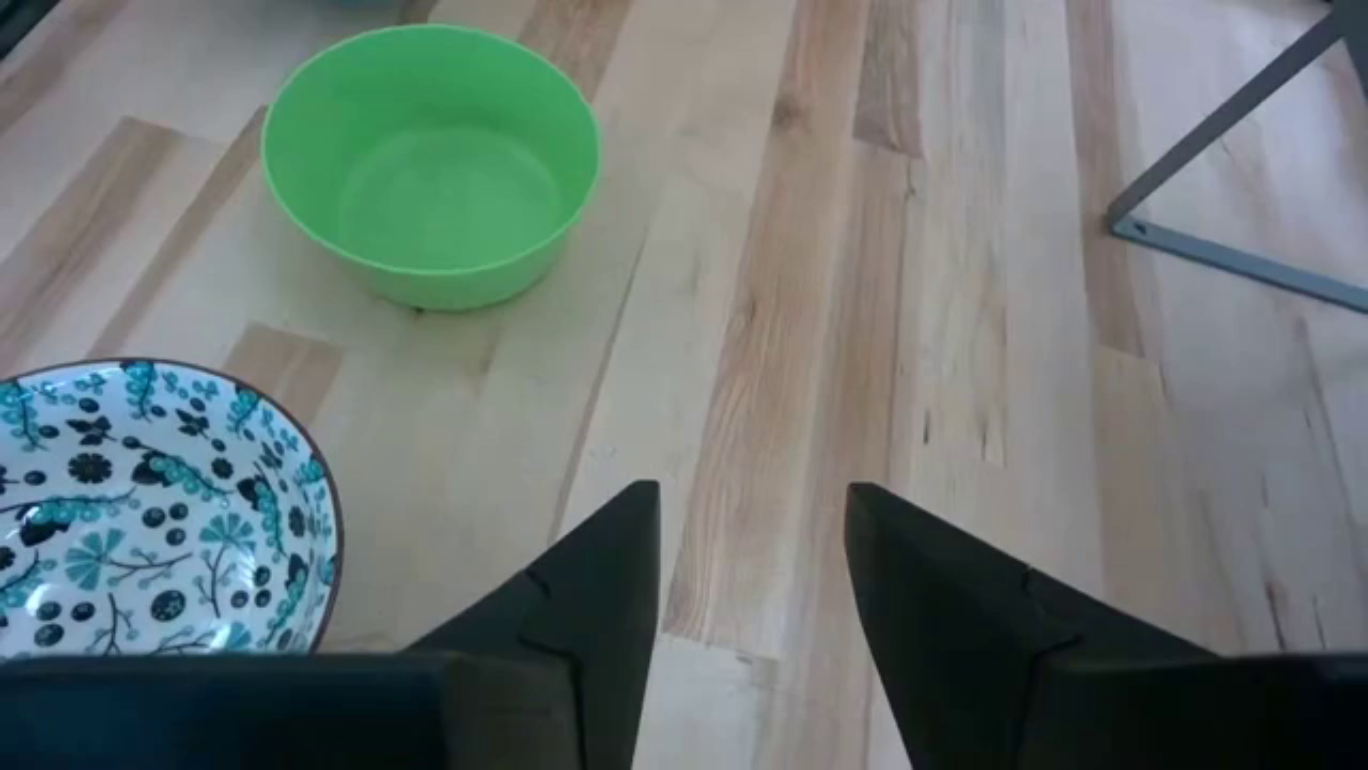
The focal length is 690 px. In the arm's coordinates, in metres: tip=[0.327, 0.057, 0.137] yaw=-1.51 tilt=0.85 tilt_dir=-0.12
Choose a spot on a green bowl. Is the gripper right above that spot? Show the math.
Green bowl: at (430, 135)
Going straight down, the gripper lands at: (632, 636)
Gap right in the picture ≈ -0.100 m
Gap up in the picture ≈ 0.204 m
Picture right, in the arm's axes = (cos(yaw), sin(yaw)) = (cos(-1.51), sin(-1.51)) = (0.061, -0.998)
Picture up, in the arm's axes = (-sin(yaw), cos(yaw)) = (0.998, 0.061)
Move = gap right * picture right + gap up * picture up = -0.100 * (0.061, -0.998) + 0.204 * (0.998, 0.061) = (0.197, 0.112) m
New position = tip + move = (0.327, 0.057) + (0.197, 0.112) = (0.524, 0.169) m
Length of the move = sqrt(0.197^2 + 0.112^2) = 0.227 m
Lined up (within 0.02 m)? 0.227 >= 0.02, so no
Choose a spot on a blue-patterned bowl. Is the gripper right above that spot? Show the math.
Blue-patterned bowl: at (174, 520)
Going straight down, the gripper lands at: (632, 636)
Gap right in the picture ≈ -0.146 m
Gap up in the picture ≈ 0.027 m
Picture right, in the arm's axes = (cos(yaw), sin(yaw)) = (cos(-1.51), sin(-1.51)) = (0.061, -0.998)
Picture up, in the arm's axes = (-sin(yaw), cos(yaw)) = (0.998, 0.061)
Move = gap right * picture right + gap up * picture up = -0.146 * (0.061, -0.998) + 0.027 * (0.998, 0.061) = (0.018, 0.147) m
New position = tip + move = (0.327, 0.057) + (0.018, 0.147) = (0.345, 0.204) m
Length of the move = sqrt(0.018^2 + 0.147^2) = 0.148 m
Lined up (within 0.02 m)? 0.148 >= 0.02, so no
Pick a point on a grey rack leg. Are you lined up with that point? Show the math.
Grey rack leg: at (1189, 247)
Going straight down, the gripper lands at: (632, 636)
Gap right in the picture ≈ 0.292 m
Gap up in the picture ≈ 0.209 m
Picture right, in the arm's axes = (cos(yaw), sin(yaw)) = (cos(-1.51), sin(-1.51)) = (0.061, -0.998)
Picture up, in the arm's axes = (-sin(yaw), cos(yaw)) = (0.998, 0.061)
Move = gap right * picture right + gap up * picture up = 0.292 * (0.061, -0.998) + 0.209 * (0.998, 0.061) = (0.226, -0.279) m
New position = tip + move = (0.327, 0.057) + (0.226, -0.279) = (0.553, -0.222) m
Length of the move = sqrt(0.226^2 + (-0.279)^2) = 0.359 m
Lined up (within 0.02 m)? 0.359 >= 0.02, so no
